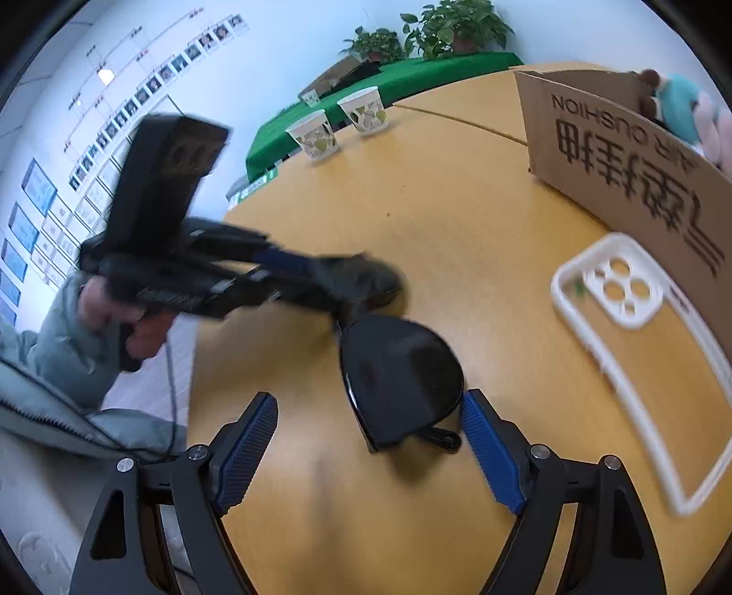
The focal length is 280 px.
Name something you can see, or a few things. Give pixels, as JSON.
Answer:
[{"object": "grey-green sleeve", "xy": [69, 348]}, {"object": "cardboard box", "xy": [641, 183]}, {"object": "white-rimmed clear phone case", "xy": [627, 293]}]

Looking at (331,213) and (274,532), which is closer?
(274,532)

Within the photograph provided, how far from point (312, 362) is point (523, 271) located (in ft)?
0.452

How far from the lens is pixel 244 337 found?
216 mm

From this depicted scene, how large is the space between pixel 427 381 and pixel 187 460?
97mm

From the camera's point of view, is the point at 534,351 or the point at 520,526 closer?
the point at 520,526

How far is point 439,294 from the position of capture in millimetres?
158

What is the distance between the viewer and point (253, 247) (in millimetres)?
188

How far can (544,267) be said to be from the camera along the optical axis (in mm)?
136

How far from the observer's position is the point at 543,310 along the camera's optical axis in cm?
12.4

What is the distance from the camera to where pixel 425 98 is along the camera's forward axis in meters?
0.409

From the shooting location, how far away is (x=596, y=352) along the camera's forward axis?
0.093m

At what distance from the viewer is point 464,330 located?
0.455 ft

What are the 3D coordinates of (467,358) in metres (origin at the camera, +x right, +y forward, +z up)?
(0.049, 0.130, -0.020)

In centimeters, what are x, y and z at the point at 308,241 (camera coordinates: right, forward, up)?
(-5.5, 25.2, 7.0)

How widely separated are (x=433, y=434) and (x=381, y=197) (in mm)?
210

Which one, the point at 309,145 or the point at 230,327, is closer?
the point at 230,327

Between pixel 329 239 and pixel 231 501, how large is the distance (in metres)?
0.214
